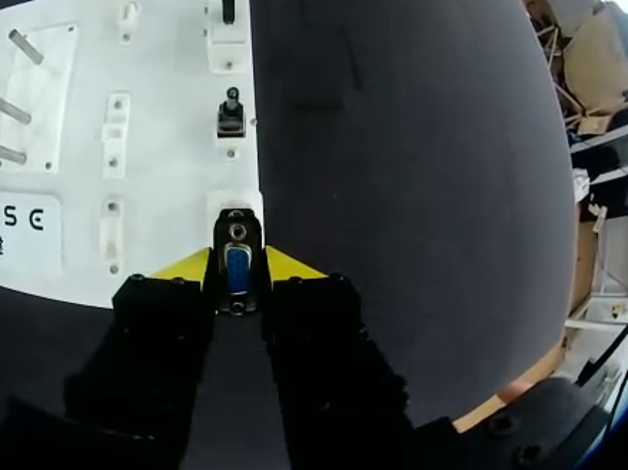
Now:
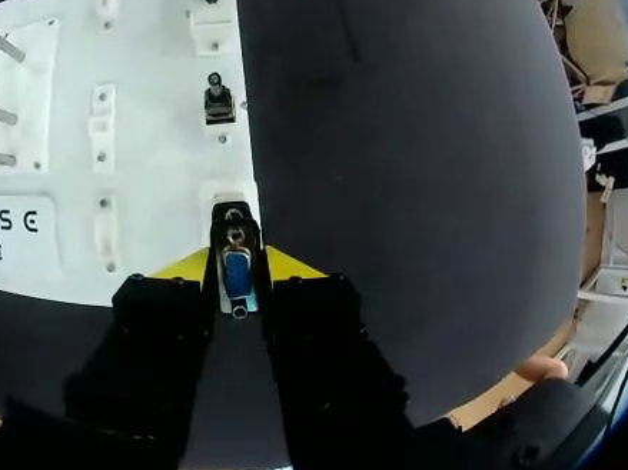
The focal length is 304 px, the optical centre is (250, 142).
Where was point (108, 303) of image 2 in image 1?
[108, 304]
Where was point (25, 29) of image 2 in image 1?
[44, 32]
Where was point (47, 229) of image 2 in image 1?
[53, 228]
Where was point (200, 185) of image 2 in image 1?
[208, 194]
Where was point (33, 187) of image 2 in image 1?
[42, 186]
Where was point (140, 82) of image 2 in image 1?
[155, 94]
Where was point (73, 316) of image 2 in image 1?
[71, 315]
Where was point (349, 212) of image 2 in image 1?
[346, 228]
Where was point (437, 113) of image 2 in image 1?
[431, 139]
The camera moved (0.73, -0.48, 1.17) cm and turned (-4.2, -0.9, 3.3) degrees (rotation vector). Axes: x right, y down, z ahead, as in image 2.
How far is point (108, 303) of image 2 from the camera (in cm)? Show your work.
In image 1: (108, 304)
Lens distortion: too large to triangulate
Depth by eye ≈ 16.4 cm
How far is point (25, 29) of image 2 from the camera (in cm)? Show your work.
In image 1: (44, 32)
Lens distortion: too large to triangulate
Depth by eye ≈ 18.4 cm
